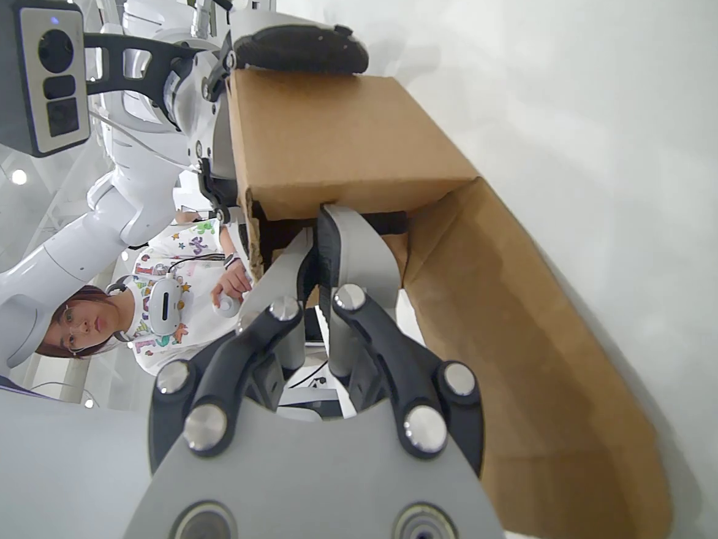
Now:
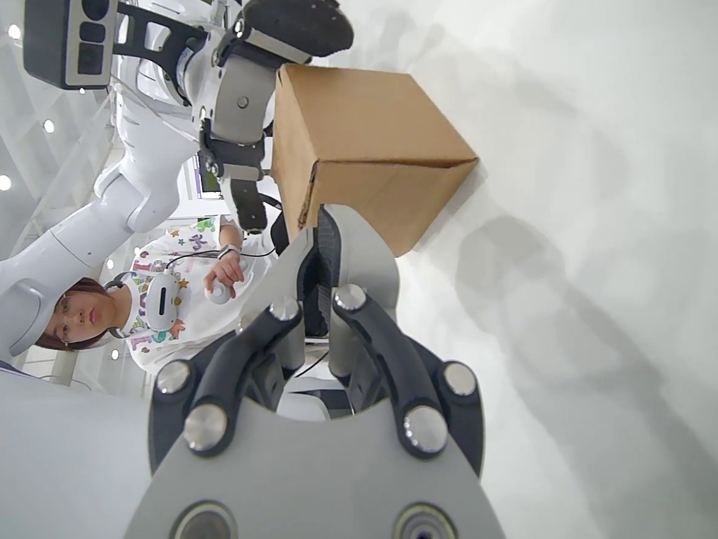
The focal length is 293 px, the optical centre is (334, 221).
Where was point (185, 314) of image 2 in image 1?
[188, 318]
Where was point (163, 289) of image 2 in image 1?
[165, 294]
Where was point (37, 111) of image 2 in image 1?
hidden
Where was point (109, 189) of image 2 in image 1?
[102, 201]
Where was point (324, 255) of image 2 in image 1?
on the gripper
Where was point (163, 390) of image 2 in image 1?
on the gripper
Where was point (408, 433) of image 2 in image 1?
on the gripper
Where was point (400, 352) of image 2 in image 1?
on the gripper
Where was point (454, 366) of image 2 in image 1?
on the gripper
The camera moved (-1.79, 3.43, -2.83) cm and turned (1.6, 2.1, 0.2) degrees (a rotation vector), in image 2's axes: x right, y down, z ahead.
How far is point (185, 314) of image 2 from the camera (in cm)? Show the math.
Same point in image 1: (188, 318)
Lens distortion: small
With the camera's turn undone = (188, 318) rotated by (-1.6, -2.1, -0.2) degrees = (173, 330)
Shift in y = 330 − 314 = 16 px
Pixels from centre = 330 − 221 = 109 px
Depth = (focal length × move down − pixels from centre × move ahead) / shift = (293 × 3.43 − 109 × (-2.83)) / 16 = (1004.99 − (-308.47)) / 16 = 1313.46 / 16 = 82.1 cm
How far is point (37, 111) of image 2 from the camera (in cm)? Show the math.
Same point in image 1: hidden, so can't triangulate
Depth by eye ≈ 415.6 cm
